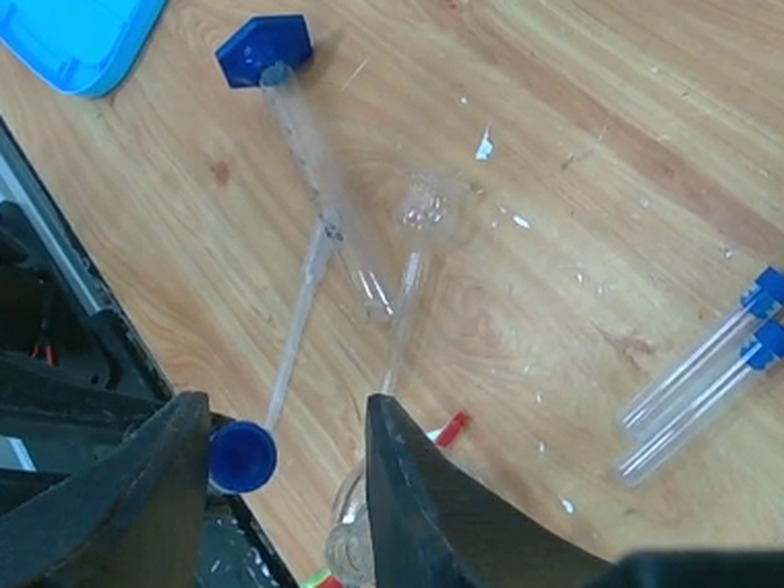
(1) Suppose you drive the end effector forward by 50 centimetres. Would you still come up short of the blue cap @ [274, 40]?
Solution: no
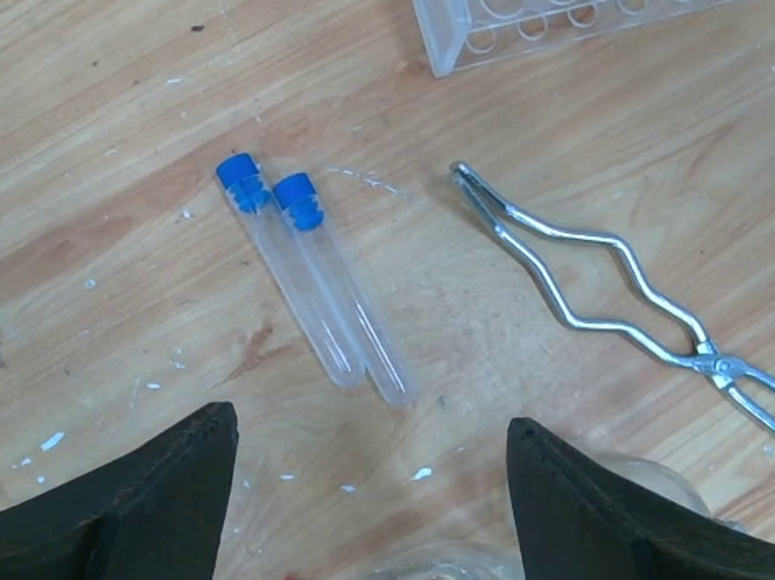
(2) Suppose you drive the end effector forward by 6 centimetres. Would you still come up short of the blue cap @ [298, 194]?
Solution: yes
